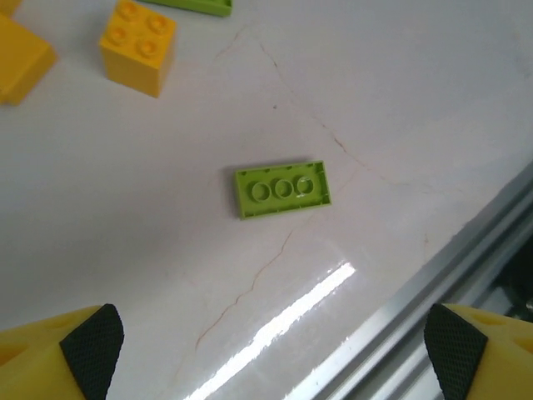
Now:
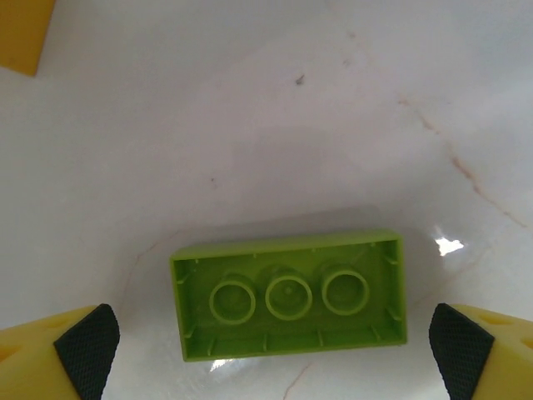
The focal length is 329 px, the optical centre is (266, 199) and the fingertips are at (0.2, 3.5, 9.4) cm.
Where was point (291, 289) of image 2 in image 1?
[285, 185]
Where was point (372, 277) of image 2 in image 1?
[315, 179]
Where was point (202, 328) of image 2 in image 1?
[247, 208]
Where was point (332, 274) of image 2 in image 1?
[300, 178]
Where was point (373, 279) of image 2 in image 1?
[315, 179]
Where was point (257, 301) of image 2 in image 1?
[271, 191]
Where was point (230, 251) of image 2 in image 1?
[261, 167]
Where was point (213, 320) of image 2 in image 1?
[252, 204]
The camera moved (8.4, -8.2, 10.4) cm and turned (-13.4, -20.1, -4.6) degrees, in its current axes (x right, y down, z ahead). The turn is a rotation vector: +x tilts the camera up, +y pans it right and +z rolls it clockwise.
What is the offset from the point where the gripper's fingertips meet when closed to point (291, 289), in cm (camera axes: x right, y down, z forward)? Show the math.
Same point in image 1: (285, 185)
Lens distortion: small
Without the rotation = (285, 185) rotated by (13.4, 20.1, 4.6) degrees = (417, 107)
Parallax in y = 107 − 289 = -182 px
Pixels from centre = 107 − 199 = -92 px
Depth = (focal length × move down − pixels from centre × move ahead) ÷ parallax = (329 × (-8.2) − (-92) × 10.4) ÷ (-182) = (-2697.8 − (-956.8)) ÷ (-182) = -1741 ÷ (-182) = 9.6 cm
Right of the camera = (x − centre x) × depth ÷ focal length = (291 − 266) × 9.6 ÷ 329 = 0.7 cm
Down from the camera = (y − centre y) × depth ÷ focal length = (289 − 199) × 9.6 ÷ 329 = 2.6 cm
Offset = (right, down, depth) − fingertips = (0.7, 2.6, 9.6) − (0.2, 3.5, 9.4) = (0.5, -0.9, 0.2) cm
Between the fingers? maybe
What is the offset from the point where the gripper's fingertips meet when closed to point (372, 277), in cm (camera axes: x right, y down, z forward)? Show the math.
Same point in image 1: (315, 179)
Lens distortion: small
Without the rotation = (315, 179) rotated by (13.4, 20.1, 4.6) degrees = (456, 100)
Parallax in y = 100 − 277 = -177 px
Pixels from centre = 100 − 199 = -99 px
Depth = (focal length × move down − pixels from centre × move ahead) ÷ parallax = (329 × (-8.2) − (-99) × 10.4) ÷ (-177) = (-2697.8 − (-1029.6)) ÷ (-177) = -1668.2 ÷ (-177) = 9.4 cm
Right of the camera = (x − centre x) × depth ÷ focal length = (372 − 266) × 9.4 ÷ 329 = 3.0 cm
Down from the camera = (y − centre y) × depth ÷ focal length = (277 − 199) × 9.4 ÷ 329 = 2.2 cm
Offset = (right, down, depth) − fingertips = (3.0, 2.2, 9.4) − (0.2, 3.5, 9.4) = (2.8, -1.3, 0.0) cm
Between the fingers? maybe
